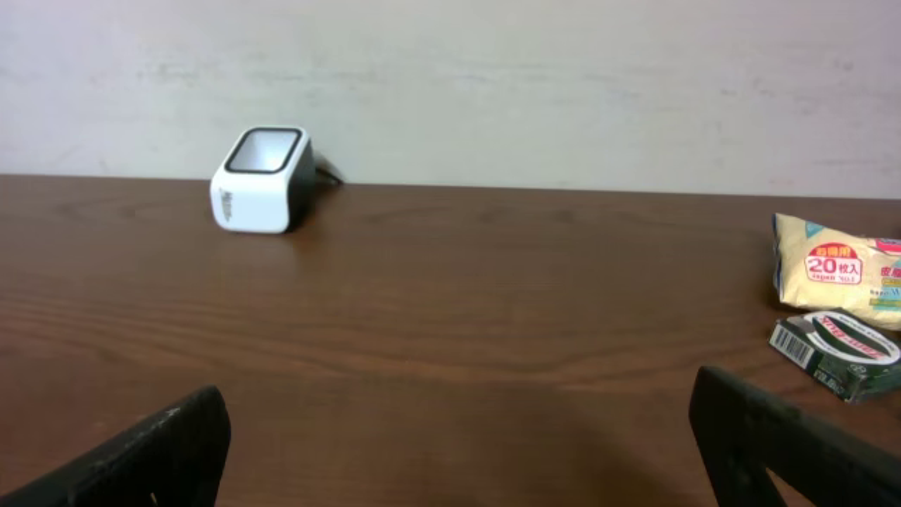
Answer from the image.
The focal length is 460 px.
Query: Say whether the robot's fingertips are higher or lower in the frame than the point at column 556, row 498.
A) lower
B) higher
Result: B
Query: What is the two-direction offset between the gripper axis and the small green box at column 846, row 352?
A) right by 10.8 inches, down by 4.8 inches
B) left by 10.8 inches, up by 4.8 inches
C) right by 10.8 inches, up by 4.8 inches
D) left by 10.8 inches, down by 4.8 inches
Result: A
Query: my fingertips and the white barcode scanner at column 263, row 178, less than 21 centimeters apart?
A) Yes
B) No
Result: B
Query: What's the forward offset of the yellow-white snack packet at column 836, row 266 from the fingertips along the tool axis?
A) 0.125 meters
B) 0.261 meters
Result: B
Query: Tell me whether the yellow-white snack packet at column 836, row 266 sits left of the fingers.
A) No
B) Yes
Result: A
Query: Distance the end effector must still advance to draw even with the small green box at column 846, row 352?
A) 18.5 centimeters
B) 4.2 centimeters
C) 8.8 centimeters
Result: A
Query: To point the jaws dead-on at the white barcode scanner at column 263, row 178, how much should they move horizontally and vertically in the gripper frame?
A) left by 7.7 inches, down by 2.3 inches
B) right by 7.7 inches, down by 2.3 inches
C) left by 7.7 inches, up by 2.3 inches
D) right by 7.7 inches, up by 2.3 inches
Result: A
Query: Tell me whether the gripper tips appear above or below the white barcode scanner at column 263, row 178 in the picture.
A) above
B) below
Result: B
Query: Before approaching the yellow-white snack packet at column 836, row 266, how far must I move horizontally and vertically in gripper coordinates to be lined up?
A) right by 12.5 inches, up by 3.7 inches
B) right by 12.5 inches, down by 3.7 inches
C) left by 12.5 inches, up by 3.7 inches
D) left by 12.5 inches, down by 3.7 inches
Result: B
